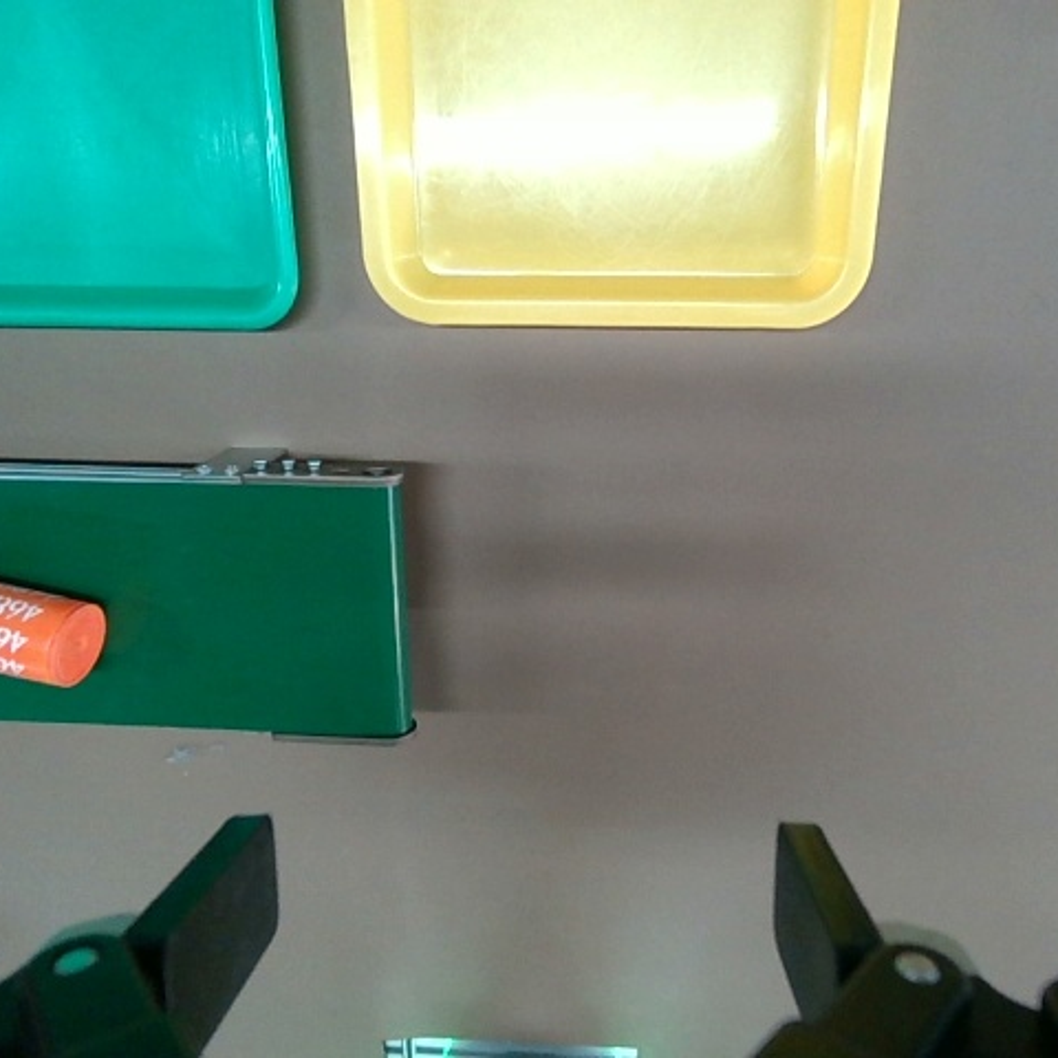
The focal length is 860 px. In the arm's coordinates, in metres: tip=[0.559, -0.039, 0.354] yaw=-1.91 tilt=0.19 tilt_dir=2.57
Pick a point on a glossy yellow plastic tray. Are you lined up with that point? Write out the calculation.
Glossy yellow plastic tray: pixel (591, 164)
Going straight down, the gripper lands at: (590, 457)
Gap right in the image ≈ 0.003 m
Gap up in the image ≈ 0.160 m
Image right, in the arm's axes = (cos(yaw), sin(yaw)) = (cos(-1.91), sin(-1.91)) = (-0.333, -0.943)
Image up, in the arm's axes = (-sin(yaw), cos(yaw)) = (0.943, -0.333)
Move = gap right × image right + gap up × image up = 0.003 × (-0.333, -0.943) + 0.160 × (0.943, -0.333) = (0.150, -0.056) m
Target = tip + move = (0.559, -0.039) + (0.150, -0.056) = (0.709, -0.095) m
Distance to move = √(0.150² + (-0.056)²) = 0.160 m
Lined up (within 0.02 m)? 0.160 ≥ 0.02, so no
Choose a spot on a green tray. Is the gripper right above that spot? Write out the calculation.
Green tray: pixel (243, 571)
Going straight down, the gripper lands at: (590, 457)
Gap right in the image ≈ -0.188 m
Gap up in the image ≈ -0.050 m
Image right, in the arm's axes = (cos(yaw), sin(yaw)) = (cos(-1.91), sin(-1.91)) = (-0.333, -0.943)
Image up, in the arm's axes = (-sin(yaw), cos(yaw)) = (0.943, -0.333)
Move = gap right × image right + gap up × image up = -0.188 × (-0.333, -0.943) + (-0.050) × (0.943, -0.333) = (0.015, 0.194) m
Target = tip + move = (0.559, -0.039) + (0.015, 0.194) = (0.574, 0.155) m
Distance to move = √(0.015² + 0.194²) = 0.195 m
Lined up (within 0.02 m)? 0.195 ≥ 0.02, so no
